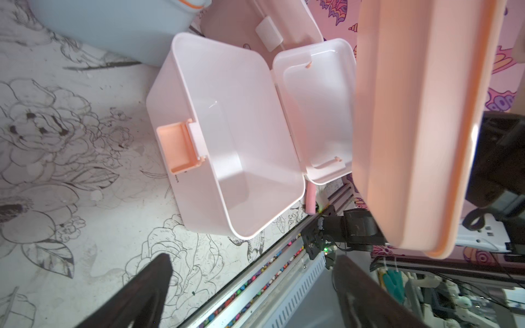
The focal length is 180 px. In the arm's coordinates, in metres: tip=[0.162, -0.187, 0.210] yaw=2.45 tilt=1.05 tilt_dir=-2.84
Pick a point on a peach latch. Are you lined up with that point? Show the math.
Peach latch: pixel (181, 138)
Going straight down, the gripper lands at: (144, 246)
Offset right in the picture: about -0.012 m (measured parallel to the ground, though from here the point appears right of the landing spot)
Offset up in the picture: about 0.096 m
Picture right, in the arm's axes = (cos(yaw), sin(yaw)) = (cos(2.45), sin(2.45)) = (-0.770, 0.638)
Picture up, in the arm's axes = (-sin(yaw), cos(yaw)) = (-0.638, -0.770)
Move = offset right * picture right + offset up * picture up = -0.012 * (-0.770, 0.638) + 0.096 * (-0.638, -0.770) = (-0.052, -0.082) m
New position = tip + move = (0.162, -0.187) + (-0.052, -0.082) = (0.110, -0.269) m
Distance to move = sqrt((-0.052)^2 + (-0.082)^2) = 0.097 m
Lined up (within 0.02 m)? 0.097 >= 0.02, so no
